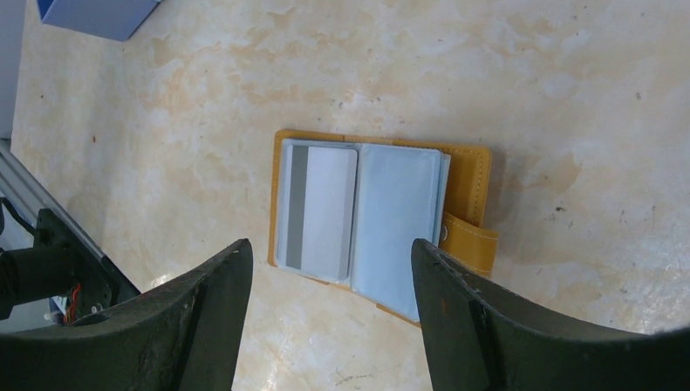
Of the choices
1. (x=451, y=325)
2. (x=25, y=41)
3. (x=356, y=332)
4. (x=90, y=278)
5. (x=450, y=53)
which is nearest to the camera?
(x=451, y=325)

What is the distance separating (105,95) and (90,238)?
0.17 m

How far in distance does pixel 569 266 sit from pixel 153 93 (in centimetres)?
37.3

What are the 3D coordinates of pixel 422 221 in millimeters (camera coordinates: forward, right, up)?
(197, 40, -13)

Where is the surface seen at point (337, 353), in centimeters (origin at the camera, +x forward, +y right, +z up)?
(26.8, -0.6, -11.2)

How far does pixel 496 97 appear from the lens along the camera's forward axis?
203 mm

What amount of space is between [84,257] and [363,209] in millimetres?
389

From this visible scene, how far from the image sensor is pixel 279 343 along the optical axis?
29.8cm

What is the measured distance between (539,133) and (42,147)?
607 millimetres

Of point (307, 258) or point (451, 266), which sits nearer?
point (451, 266)

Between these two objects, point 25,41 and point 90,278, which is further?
point 25,41

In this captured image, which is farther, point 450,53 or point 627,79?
point 450,53

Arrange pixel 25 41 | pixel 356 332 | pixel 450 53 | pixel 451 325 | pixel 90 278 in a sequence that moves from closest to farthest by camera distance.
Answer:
pixel 451 325
pixel 450 53
pixel 356 332
pixel 90 278
pixel 25 41

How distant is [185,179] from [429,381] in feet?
0.87

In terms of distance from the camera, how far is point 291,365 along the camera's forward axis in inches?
11.48

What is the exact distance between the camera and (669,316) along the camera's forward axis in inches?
6.69

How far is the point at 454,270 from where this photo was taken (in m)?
0.11

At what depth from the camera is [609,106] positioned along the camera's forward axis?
6.96 inches

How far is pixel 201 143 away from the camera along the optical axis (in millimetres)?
332

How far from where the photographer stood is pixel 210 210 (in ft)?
1.09

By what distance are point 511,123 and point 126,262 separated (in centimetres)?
40.7

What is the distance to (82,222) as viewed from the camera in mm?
461

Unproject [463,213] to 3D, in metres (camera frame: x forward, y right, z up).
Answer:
(0.193, 0.061, -0.009)
